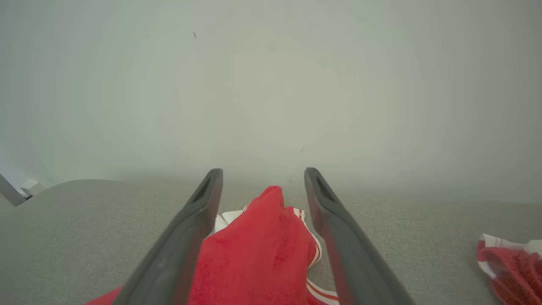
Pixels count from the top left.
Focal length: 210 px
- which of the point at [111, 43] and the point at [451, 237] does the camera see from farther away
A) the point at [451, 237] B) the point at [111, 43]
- B
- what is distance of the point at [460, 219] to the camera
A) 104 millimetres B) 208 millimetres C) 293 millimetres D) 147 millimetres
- C
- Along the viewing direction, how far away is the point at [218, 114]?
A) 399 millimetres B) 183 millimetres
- A
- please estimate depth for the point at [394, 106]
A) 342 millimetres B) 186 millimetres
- A
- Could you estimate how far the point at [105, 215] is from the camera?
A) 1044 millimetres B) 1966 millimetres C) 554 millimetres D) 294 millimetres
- D
